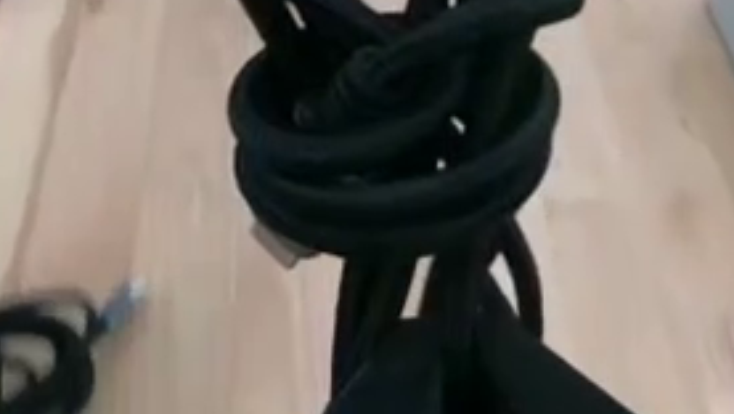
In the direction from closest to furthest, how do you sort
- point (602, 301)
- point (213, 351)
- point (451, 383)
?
1. point (451, 383)
2. point (213, 351)
3. point (602, 301)

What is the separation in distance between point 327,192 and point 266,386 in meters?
0.244

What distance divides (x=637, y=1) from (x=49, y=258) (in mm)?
347

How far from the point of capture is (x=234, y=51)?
1.481ft

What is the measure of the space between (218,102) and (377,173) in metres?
0.337

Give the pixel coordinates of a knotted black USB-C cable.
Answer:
(390, 123)

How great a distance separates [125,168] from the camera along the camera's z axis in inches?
15.67

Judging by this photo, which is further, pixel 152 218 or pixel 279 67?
pixel 152 218

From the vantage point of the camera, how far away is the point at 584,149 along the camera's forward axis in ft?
1.374

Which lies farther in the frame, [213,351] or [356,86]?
[213,351]

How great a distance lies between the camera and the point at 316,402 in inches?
12.95

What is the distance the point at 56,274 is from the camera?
14.16 inches

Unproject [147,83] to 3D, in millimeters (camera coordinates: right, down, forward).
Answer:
(-112, -62, 433)

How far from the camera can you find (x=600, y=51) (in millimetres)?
464

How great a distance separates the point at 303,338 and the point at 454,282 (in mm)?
249

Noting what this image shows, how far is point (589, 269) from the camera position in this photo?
1.229ft

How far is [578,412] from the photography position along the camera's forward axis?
7.7cm

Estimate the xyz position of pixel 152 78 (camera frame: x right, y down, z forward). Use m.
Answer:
(-0.110, -0.066, 0.436)
